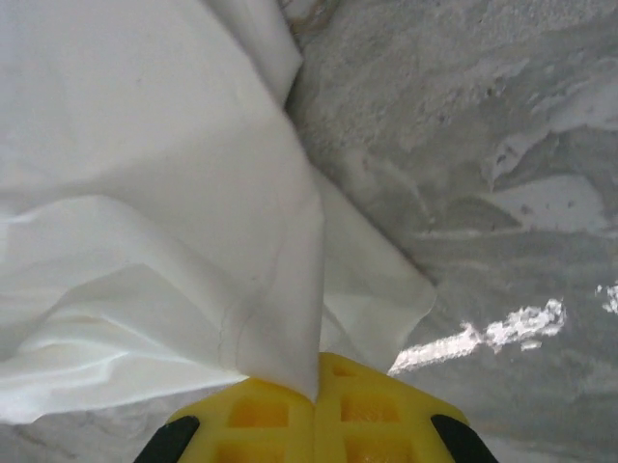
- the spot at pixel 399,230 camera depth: 15.4 cm
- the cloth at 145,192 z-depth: 20.7 cm
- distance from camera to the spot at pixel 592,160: 11.8 cm
